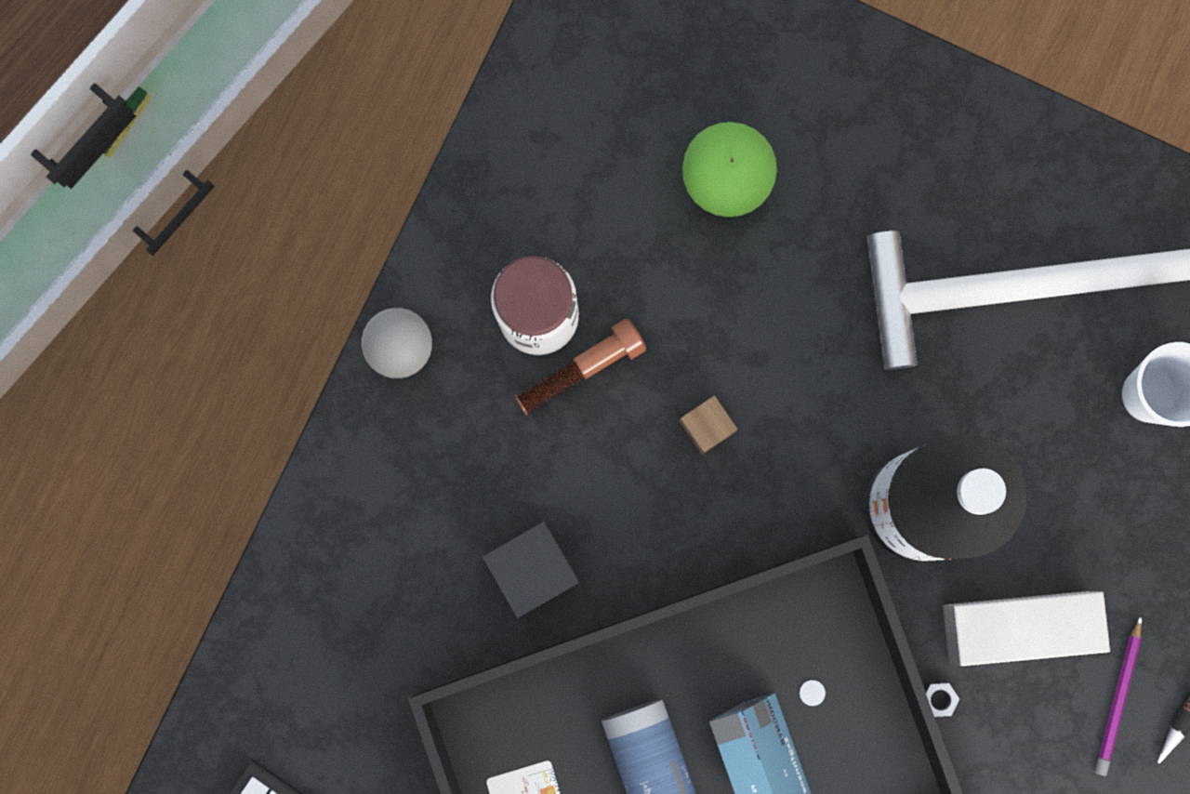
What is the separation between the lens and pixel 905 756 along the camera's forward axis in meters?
1.718

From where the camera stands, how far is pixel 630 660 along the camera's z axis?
1727mm

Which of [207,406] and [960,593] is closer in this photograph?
[960,593]

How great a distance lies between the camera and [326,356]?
2526mm

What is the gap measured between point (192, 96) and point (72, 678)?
2.275ft

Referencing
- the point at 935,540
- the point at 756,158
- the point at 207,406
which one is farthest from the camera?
the point at 207,406

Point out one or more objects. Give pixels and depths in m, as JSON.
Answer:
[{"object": "coin", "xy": [812, 693], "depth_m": 1.721}, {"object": "block", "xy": [1025, 628], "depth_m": 1.669}]

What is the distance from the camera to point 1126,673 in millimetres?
1716

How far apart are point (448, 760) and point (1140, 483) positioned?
605 mm

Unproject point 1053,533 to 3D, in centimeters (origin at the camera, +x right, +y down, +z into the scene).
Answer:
(37.4, 11.1, 173.5)

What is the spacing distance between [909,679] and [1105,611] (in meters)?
0.192

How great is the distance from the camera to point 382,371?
1712mm

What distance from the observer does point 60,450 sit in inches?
99.19

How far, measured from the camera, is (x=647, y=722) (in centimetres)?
167.3

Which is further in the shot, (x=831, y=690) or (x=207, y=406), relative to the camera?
(x=207, y=406)

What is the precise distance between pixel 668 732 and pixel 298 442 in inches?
15.09

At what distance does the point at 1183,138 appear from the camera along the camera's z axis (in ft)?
8.328

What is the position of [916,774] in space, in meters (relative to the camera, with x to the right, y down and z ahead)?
(0.259, 0.304, 1.717)
